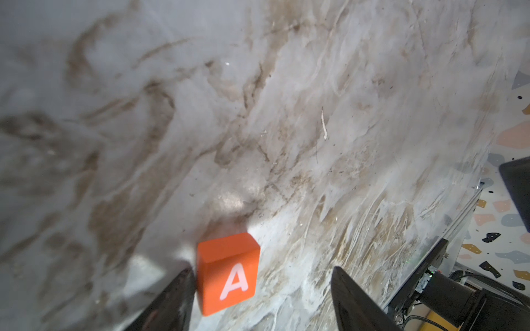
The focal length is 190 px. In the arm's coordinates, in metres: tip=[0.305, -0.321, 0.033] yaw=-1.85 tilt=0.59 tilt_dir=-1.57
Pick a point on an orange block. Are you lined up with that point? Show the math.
Orange block: at (227, 256)
Where the gripper would land: (257, 269)
Error right in the picture ≈ -0.016 m
Error up in the picture ≈ 0.014 m
Picture right, in the arm's axes = (cos(yaw), sin(yaw)) = (cos(-1.85), sin(-1.85)) = (-0.276, -0.961)
Picture up, in the arm's axes = (-sin(yaw), cos(yaw)) = (0.961, -0.276)
Move = error right × picture right + error up × picture up = -0.016 × (-0.276, -0.961) + 0.014 × (0.961, -0.276) = (0.018, 0.012) m
Target = tip + move = (0.305, -0.321) + (0.018, 0.012) = (0.323, -0.309) m
Distance to move = √(0.018² + 0.012²) = 0.022 m
Lined up (within 0.02 m)? 0.022 ≥ 0.02, so no
